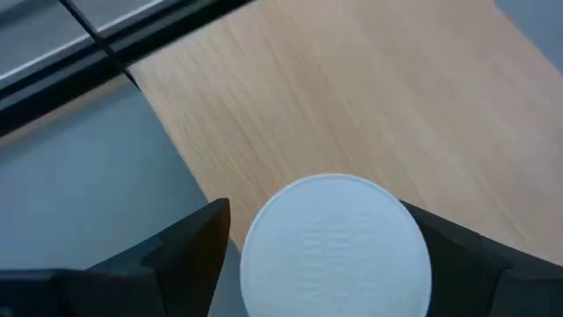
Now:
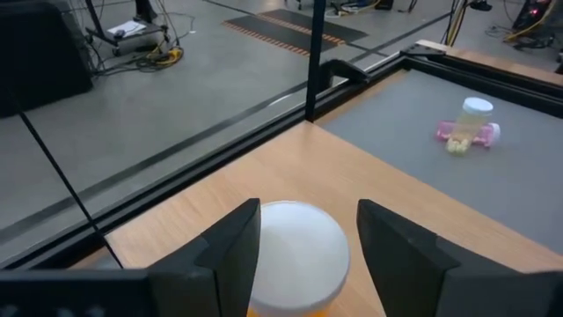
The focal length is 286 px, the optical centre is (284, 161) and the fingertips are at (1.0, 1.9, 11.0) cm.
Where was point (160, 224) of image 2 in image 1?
[194, 62]
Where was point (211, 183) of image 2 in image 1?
[264, 15]
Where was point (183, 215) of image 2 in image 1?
[223, 54]
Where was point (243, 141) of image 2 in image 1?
out of view
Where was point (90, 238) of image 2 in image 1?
[102, 64]
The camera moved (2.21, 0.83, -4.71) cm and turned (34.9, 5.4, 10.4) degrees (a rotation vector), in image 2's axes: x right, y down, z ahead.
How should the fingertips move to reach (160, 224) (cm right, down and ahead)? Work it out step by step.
Match in image 1: (194, 62)
Lens distortion: small
With the camera's turn undone = (194, 62) rotated by (-34.9, -5.4, -10.4) degrees = (162, 262)
Disparity in y = 262 - 224 = 38 px
Pixels from centre = 262 - 161 = 101 px
Depth = (focal length * move down - pixels from centre * move ahead) / disparity = (286 * 0.83 - 101 * (-4.71)) / 38 = (237.38 - (-475.71)) / 38 = 713.09 / 38 = 18.8 cm
Right of the camera = (x - centre x) * depth / focal length = (160 - 284) * 18.8 / 286 = -8.2 cm
Down from the camera = (y - centre y) * depth / focal length = (224 - 161) * 18.8 / 286 = 4.1 cm
From the fingertips = (right, down, depth) - fingertips = (-8.2, 4.1, 18.8) - (1.0, 1.9, 11.0) = (-9.2, 2.2, 7.8) cm
Between the fingers? no
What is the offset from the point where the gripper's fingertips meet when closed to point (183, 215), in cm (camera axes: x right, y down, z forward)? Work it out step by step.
Match in image 1: (223, 54)
Lens distortion: small
With the camera's turn undone = (223, 54) rotated by (-34.9, -5.4, -10.4) degrees = (193, 249)
Disparity in y = 249 - 215 = 34 px
Pixels from centre = 249 - 161 = 88 px
Depth = (focal length * move down - pixels from centre * move ahead) / disparity = (286 * 0.83 - 88 * (-4.71)) / 34 = (237.38 - (-414.48)) / 34 = 651.86 / 34 = 19.2 cm
Right of the camera = (x - centre x) * depth / focal length = (183 - 284) * 19.2 / 286 = -6.8 cm
Down from the camera = (y - centre y) * depth / focal length = (215 - 161) * 19.2 / 286 = 3.6 cm
From the fingertips = (right, down, depth) - fingertips = (-6.8, 3.6, 19.2) - (1.0, 1.9, 11.0) = (-7.8, 1.7, 8.2) cm
Between the fingers? no
